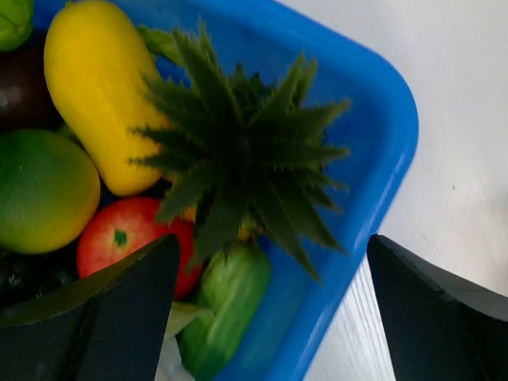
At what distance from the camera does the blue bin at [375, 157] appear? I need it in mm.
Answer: I'd say 183 millimetres.
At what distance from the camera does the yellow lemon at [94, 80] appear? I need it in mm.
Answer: I'd say 215 millimetres.
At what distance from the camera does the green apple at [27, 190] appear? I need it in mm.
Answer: I'd say 200 millimetres.
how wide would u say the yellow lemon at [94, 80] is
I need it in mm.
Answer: Somewhere near 64 millimetres.
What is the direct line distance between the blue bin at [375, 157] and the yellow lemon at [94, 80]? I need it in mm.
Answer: approx 166 millimetres
